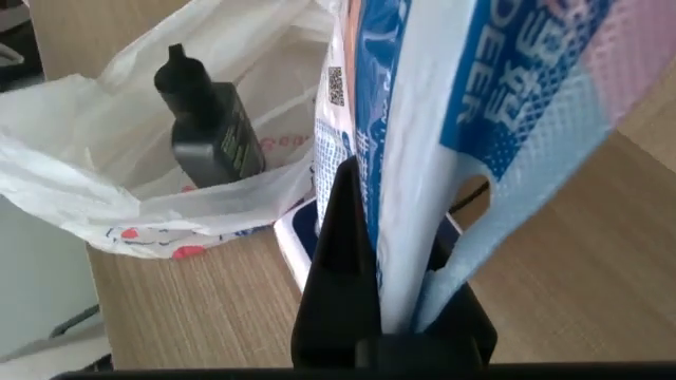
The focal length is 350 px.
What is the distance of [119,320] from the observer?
26.5cm

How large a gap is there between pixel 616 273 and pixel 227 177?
29.7cm

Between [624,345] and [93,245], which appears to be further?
[93,245]

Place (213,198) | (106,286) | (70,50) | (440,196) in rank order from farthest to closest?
(70,50) → (106,286) → (213,198) → (440,196)

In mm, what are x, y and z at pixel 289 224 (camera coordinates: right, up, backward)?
(-31, -24, -231)

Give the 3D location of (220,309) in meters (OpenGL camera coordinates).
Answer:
(-0.090, -0.094, -0.265)

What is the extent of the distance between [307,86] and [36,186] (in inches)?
9.45

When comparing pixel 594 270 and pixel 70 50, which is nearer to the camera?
pixel 594 270

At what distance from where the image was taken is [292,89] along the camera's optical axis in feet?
1.174

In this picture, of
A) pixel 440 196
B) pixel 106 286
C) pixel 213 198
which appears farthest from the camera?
pixel 106 286

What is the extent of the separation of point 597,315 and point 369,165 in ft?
0.858

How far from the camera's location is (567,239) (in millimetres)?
271

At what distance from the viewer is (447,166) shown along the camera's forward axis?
0.056 m

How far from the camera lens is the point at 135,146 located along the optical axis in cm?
31.9

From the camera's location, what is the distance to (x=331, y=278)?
82mm

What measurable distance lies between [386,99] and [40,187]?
0.904 ft

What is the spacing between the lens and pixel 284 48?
36.5 cm

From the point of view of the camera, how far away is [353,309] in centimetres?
7.5

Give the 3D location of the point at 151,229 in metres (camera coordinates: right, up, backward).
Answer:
(-0.142, -0.032, -0.264)

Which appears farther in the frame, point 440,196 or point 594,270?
point 594,270

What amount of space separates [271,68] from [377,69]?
324mm

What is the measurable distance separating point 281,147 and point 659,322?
1.035 ft

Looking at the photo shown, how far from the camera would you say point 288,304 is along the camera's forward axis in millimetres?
263
